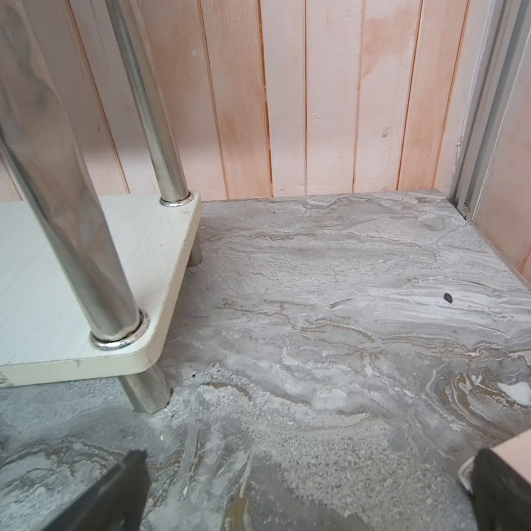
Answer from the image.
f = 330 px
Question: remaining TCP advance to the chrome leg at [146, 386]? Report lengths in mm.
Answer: It's 100 mm.

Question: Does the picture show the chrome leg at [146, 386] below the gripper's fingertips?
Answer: No.

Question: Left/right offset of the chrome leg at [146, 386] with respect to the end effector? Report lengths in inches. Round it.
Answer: 4 in to the left or so.

